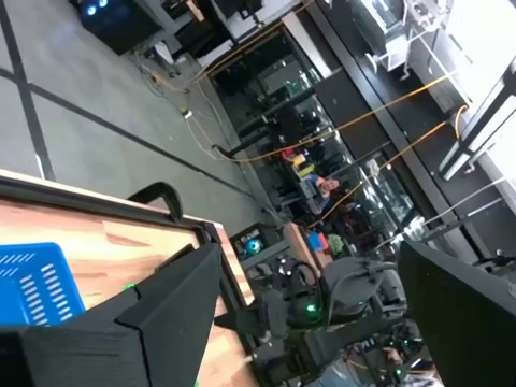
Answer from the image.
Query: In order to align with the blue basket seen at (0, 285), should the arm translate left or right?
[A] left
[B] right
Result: [A] left
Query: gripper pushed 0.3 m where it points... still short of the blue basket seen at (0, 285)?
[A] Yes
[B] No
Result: [B] No
